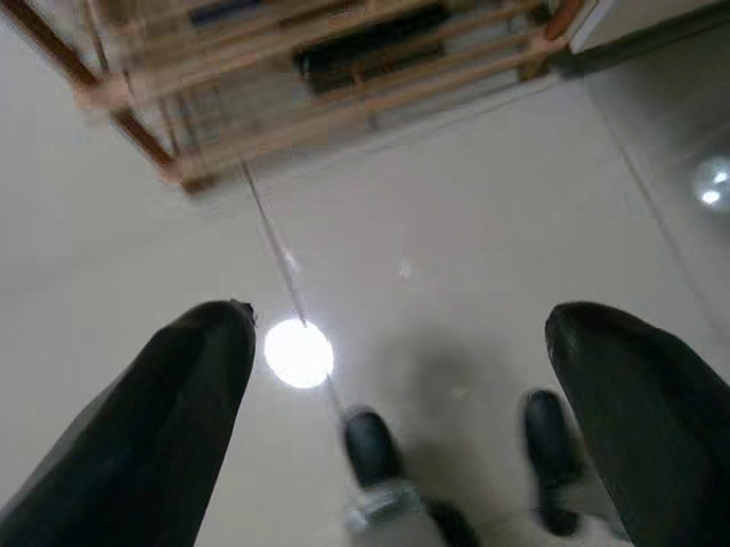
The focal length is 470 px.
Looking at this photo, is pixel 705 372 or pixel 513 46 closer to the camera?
pixel 705 372

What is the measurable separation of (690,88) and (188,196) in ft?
2.777

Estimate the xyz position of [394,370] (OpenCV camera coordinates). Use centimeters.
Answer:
(3.4, 13.9, 66.7)

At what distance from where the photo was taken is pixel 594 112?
2.454 ft

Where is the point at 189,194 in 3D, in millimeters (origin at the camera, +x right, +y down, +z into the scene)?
(-269, -120, 688)

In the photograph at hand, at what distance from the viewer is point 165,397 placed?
6.4 cm

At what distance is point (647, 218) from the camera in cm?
73.5

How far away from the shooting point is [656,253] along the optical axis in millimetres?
723

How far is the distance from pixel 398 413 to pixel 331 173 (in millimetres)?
364

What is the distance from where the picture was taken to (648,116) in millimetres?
766

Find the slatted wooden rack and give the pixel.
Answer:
[284,81]

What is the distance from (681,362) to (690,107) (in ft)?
3.008

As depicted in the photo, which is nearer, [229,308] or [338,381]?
[229,308]

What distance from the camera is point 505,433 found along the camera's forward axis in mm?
657

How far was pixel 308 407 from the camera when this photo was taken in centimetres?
65.9

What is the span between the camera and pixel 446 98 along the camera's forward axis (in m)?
0.714

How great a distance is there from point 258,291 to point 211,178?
7.31 inches
